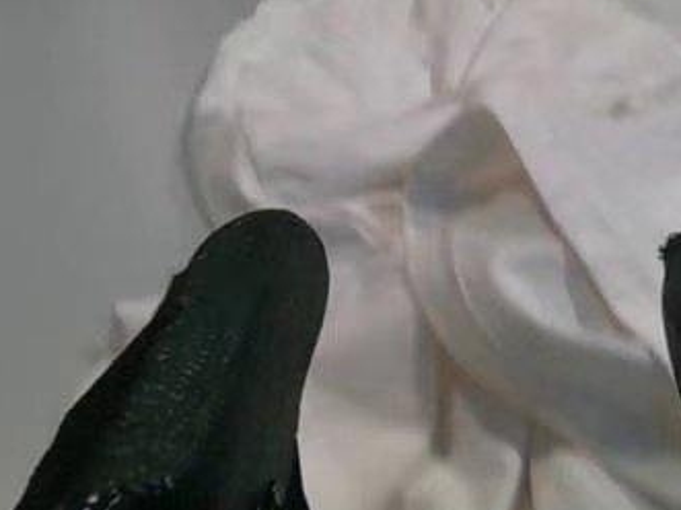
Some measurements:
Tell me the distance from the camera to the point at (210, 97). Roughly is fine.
37 cm

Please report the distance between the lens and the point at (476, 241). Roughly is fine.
20 cm

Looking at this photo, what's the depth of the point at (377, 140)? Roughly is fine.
28 cm

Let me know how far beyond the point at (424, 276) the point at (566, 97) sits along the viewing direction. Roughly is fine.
14 cm

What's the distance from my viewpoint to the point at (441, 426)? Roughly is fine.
20 cm

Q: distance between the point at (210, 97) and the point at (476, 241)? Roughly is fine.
20 cm

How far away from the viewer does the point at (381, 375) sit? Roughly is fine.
20 cm

